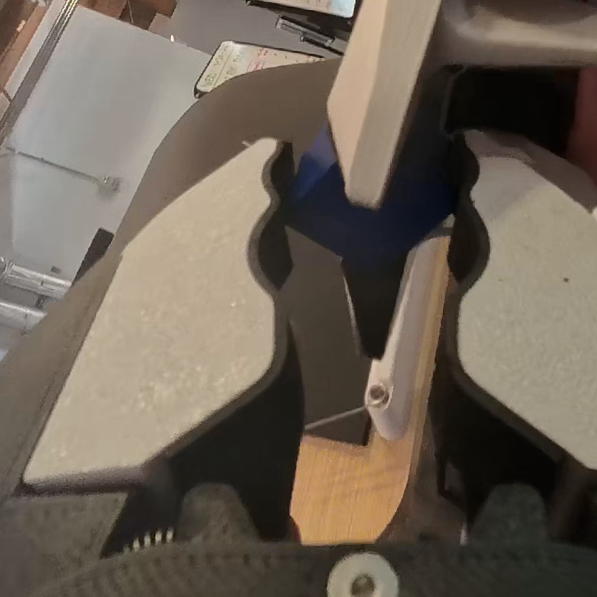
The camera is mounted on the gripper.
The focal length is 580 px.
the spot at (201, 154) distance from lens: 509 mm
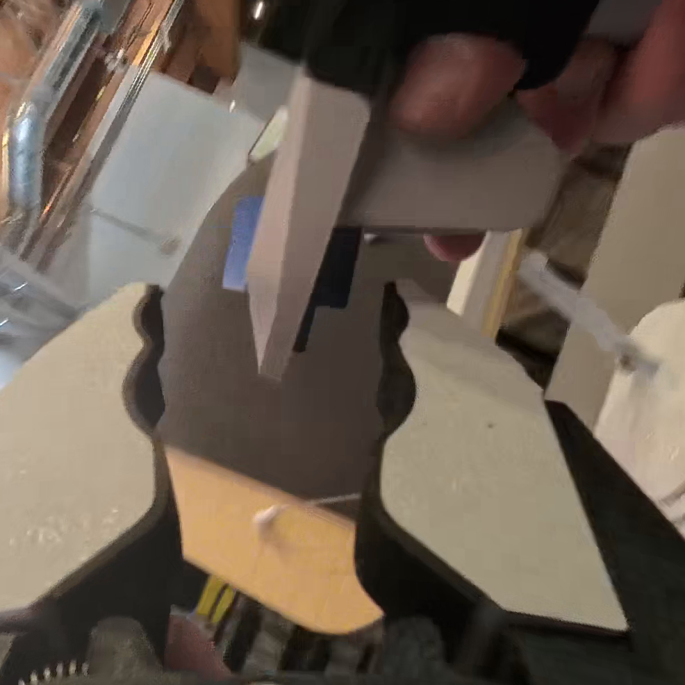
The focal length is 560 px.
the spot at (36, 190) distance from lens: 3190 mm
